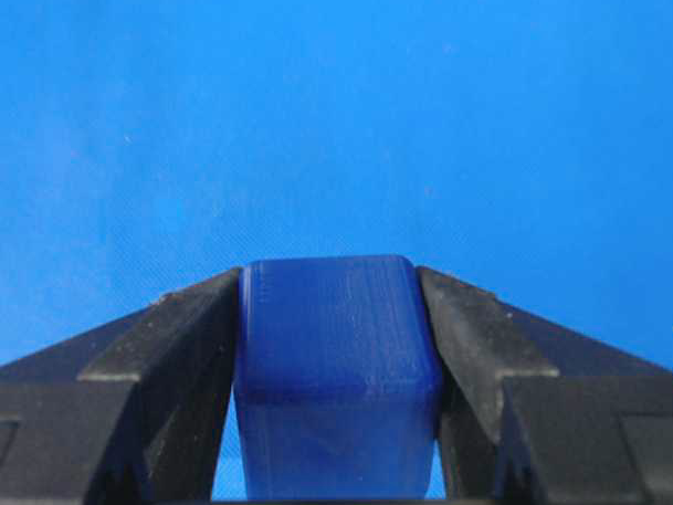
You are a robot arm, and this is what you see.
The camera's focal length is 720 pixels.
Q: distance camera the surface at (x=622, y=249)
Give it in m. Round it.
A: Somewhere near 0.26m.
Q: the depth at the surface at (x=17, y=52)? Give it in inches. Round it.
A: It's about 11in away.
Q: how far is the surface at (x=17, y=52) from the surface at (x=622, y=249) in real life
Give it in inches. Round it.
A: ~10in
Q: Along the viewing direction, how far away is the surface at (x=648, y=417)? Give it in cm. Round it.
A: Estimated at 8cm.
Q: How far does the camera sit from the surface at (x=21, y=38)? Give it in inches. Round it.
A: 11in, roughly.
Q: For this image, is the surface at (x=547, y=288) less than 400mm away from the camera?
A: yes
